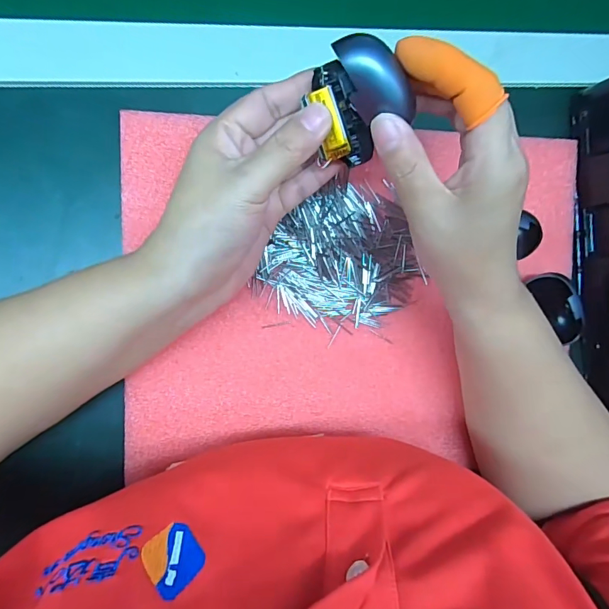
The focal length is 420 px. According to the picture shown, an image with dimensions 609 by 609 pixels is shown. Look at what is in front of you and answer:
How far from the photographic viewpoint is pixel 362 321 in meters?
0.31

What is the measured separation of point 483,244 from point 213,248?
141mm

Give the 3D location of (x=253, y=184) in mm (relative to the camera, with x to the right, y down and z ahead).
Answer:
(-26, -61, 210)

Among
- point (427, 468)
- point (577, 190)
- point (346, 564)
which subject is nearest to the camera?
point (346, 564)

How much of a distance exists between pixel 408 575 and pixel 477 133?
0.678ft

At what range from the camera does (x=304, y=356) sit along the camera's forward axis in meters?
0.31

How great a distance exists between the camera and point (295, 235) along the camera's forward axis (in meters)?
0.29

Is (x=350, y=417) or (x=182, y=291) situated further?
(x=350, y=417)

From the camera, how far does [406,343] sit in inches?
12.60

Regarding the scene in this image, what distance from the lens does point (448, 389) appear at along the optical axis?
1.074 ft

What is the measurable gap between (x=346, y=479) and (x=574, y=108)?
1.131 feet

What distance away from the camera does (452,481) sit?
23.1 centimetres

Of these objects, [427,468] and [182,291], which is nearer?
[182,291]

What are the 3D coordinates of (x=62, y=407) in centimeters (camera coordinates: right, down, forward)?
(-14.1, 6.0, 24.2)

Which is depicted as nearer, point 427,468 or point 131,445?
point 427,468

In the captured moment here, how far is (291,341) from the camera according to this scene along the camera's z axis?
0.998 ft

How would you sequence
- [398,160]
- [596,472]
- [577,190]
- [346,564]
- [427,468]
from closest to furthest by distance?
[346,564]
[398,160]
[427,468]
[596,472]
[577,190]

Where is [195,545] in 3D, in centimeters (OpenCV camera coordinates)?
(-5.0, 10.9, 18.9)

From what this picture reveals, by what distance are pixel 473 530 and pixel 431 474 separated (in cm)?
3.8

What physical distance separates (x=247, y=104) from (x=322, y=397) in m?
0.20

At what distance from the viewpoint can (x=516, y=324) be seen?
0.25m

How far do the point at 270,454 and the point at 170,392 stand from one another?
0.10m

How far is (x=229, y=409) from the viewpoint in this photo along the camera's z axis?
0.30m
